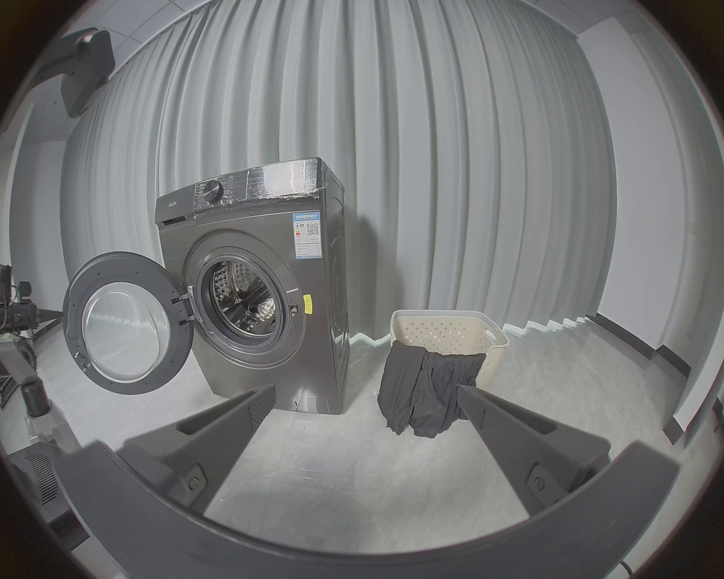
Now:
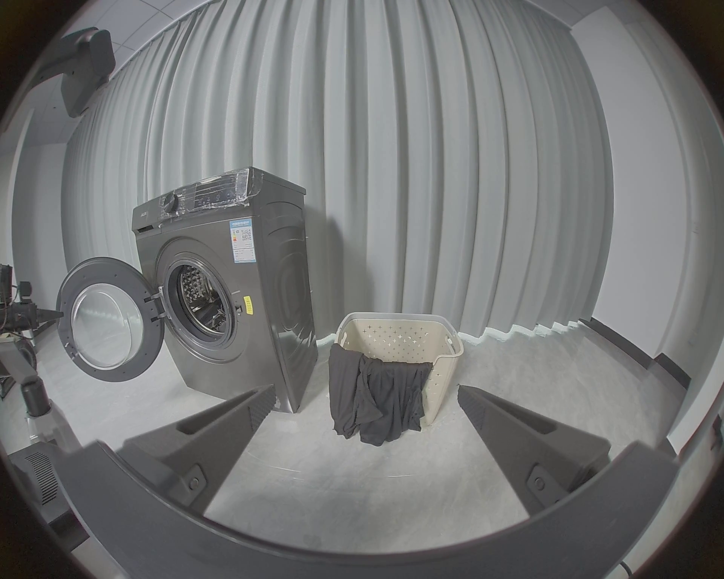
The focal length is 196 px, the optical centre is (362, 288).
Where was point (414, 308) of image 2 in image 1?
[442, 306]
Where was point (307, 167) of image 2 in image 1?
[341, 166]
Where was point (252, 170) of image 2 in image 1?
[320, 160]
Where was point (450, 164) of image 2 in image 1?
[476, 168]
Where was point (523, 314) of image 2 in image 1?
[538, 310]
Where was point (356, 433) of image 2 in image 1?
[408, 428]
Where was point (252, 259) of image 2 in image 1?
[318, 255]
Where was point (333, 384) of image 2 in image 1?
[390, 381]
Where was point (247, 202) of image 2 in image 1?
[316, 195]
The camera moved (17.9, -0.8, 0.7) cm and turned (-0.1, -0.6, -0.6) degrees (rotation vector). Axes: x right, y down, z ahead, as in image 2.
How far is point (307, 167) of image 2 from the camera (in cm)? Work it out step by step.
Match in image 1: (341, 166)
Lens distortion: too large to triangulate
Estimated depth ≈ 83.6 cm
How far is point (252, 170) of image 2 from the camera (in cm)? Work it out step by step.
Match in image 1: (320, 160)
Lens distortion: too large to triangulate
Estimated depth ≈ 39.4 cm
